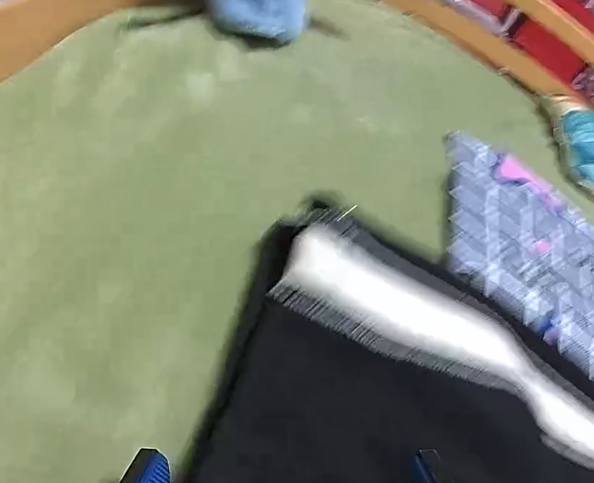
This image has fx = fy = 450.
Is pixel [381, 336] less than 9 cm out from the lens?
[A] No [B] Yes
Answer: A
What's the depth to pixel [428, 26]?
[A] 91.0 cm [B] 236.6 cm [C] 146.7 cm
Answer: A
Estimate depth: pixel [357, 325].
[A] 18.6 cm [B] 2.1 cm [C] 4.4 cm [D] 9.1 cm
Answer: A
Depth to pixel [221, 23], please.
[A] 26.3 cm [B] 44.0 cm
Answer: B
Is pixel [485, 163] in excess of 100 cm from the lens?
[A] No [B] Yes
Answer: A
